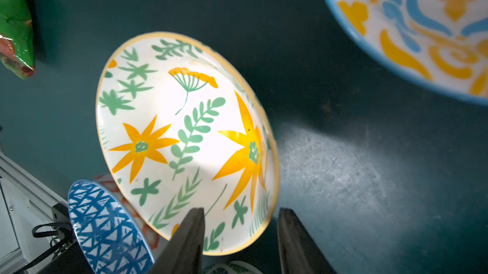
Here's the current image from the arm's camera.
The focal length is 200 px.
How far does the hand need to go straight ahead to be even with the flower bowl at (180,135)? about 7 centimeters
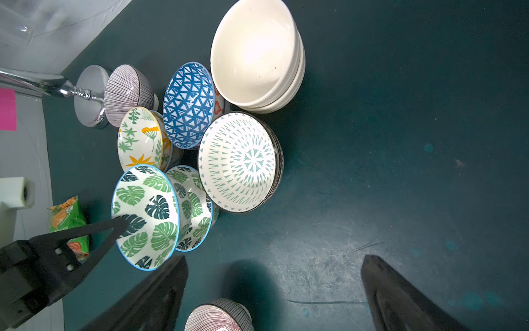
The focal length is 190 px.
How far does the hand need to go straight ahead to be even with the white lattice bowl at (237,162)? about 19 centimeters
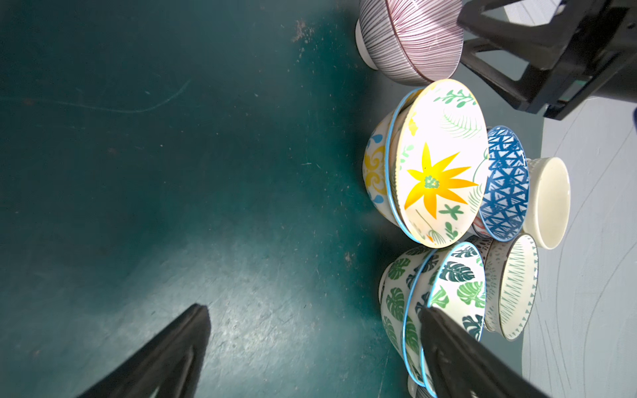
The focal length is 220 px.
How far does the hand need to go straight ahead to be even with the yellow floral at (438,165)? about 14 centimeters
